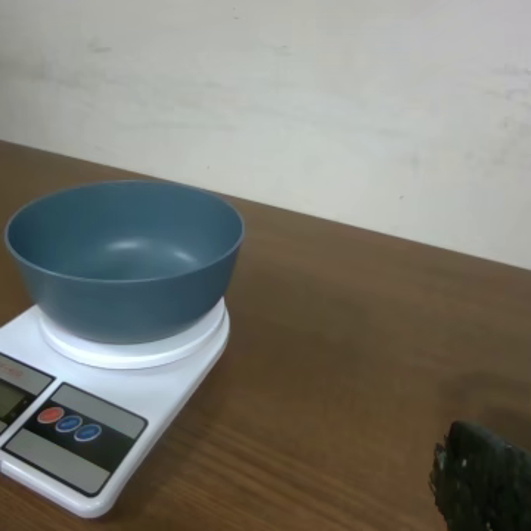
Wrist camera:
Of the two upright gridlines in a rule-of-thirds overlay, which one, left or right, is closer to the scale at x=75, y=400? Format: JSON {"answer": "left"}
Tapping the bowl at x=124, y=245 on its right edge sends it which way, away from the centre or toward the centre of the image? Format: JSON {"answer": "away from the centre"}
